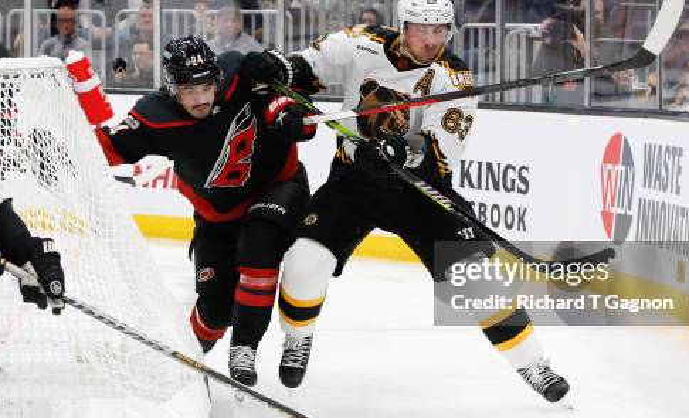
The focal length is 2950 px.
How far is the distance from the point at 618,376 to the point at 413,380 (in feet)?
2.00

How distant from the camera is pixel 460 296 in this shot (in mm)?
8089

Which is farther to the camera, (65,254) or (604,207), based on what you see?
(604,207)

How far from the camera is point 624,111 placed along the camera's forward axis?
1080cm

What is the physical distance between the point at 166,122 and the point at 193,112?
118mm

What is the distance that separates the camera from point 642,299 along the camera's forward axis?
1027 cm

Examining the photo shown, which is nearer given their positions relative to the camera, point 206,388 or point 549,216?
point 206,388

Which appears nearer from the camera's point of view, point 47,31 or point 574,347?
point 574,347

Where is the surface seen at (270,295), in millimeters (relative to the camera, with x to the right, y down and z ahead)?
(-188, 219, 7464)

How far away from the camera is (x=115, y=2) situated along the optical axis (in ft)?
49.4

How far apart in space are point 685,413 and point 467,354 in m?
1.55

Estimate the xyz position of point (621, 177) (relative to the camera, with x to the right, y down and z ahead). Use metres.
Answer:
(0.99, -0.11, 10.50)

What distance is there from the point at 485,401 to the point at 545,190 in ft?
11.2

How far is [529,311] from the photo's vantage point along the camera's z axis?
1060 centimetres

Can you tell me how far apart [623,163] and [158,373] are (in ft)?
11.7

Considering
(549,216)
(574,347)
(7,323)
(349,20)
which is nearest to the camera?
(7,323)

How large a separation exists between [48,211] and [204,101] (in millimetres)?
956

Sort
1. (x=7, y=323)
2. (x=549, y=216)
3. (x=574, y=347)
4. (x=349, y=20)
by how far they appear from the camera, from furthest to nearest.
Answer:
1. (x=349, y=20)
2. (x=549, y=216)
3. (x=574, y=347)
4. (x=7, y=323)

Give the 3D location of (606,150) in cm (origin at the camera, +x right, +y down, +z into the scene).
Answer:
(96, -21, 1085)

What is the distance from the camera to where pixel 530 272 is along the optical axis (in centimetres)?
1121

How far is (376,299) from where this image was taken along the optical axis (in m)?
11.1

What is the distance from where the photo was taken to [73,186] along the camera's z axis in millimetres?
7954

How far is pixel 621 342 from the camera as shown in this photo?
953 cm
